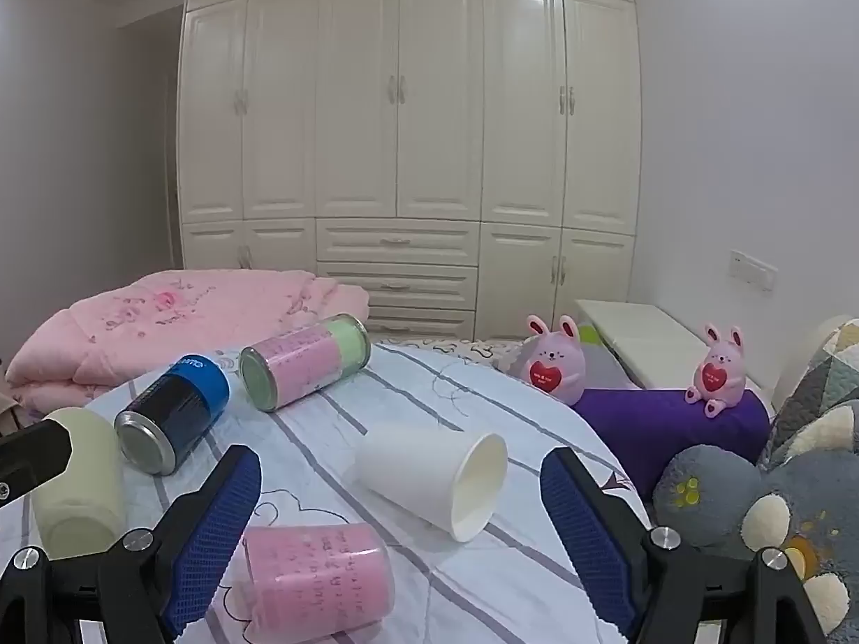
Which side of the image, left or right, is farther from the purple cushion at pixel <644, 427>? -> left
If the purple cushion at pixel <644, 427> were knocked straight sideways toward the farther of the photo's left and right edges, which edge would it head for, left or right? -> left
